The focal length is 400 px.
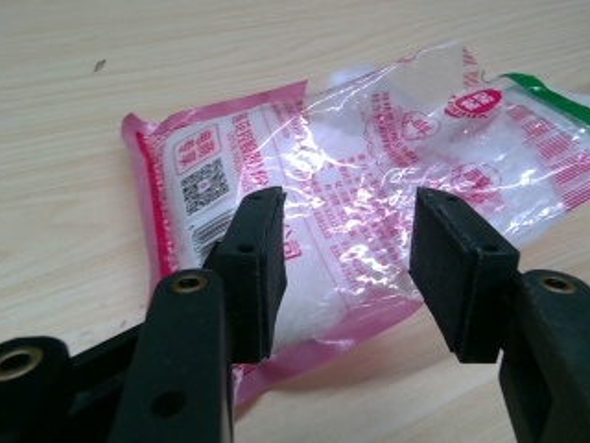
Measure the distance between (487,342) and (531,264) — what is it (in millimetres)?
129

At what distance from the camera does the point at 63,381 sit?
0.197 feet

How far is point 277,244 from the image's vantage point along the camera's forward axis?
9.7 centimetres

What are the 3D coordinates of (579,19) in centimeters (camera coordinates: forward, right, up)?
(35.0, 26.4, 18.7)

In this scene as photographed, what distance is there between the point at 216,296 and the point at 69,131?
209mm

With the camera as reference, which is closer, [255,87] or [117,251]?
[117,251]

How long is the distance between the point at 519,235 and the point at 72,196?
0.673ft

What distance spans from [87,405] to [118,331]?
0.11 meters

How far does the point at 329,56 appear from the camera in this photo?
293 millimetres

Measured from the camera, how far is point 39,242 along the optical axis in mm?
187

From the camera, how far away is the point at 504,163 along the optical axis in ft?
0.53

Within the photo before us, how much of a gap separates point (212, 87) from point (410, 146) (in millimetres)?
145

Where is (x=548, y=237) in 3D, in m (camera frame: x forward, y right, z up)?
(0.195, 0.129, -0.008)

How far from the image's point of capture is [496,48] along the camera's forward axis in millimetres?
310

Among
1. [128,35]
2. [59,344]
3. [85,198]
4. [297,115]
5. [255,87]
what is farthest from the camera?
[128,35]

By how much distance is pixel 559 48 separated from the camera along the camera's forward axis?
12.34 inches

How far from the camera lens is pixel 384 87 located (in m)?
0.18

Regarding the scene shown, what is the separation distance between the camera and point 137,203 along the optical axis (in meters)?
0.20

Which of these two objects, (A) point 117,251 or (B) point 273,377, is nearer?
(B) point 273,377

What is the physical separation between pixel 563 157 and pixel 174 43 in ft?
0.87

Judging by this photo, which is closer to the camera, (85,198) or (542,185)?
(542,185)

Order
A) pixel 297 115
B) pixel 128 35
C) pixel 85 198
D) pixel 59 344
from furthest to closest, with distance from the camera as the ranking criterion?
pixel 128 35, pixel 85 198, pixel 297 115, pixel 59 344

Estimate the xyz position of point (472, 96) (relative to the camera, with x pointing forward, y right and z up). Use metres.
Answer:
(0.193, 0.089, 0.062)
